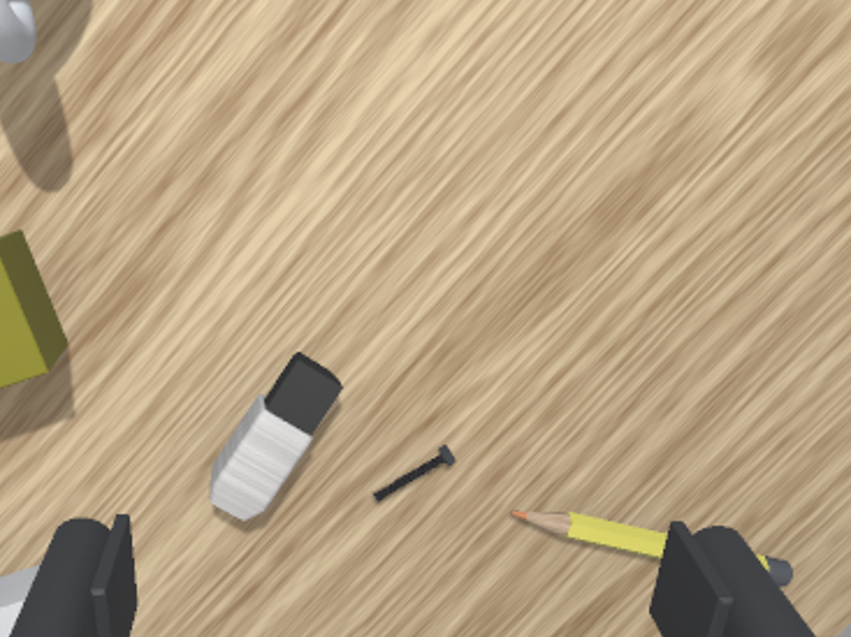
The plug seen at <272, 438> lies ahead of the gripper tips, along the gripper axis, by 10.8 centimeters.
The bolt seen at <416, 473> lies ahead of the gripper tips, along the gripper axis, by 12.4 centimeters.
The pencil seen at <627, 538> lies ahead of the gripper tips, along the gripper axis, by 12.3 centimeters.
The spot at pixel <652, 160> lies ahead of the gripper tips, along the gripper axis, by 15.4 centimeters.
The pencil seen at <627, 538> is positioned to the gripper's right.
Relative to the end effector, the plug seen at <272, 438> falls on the left.
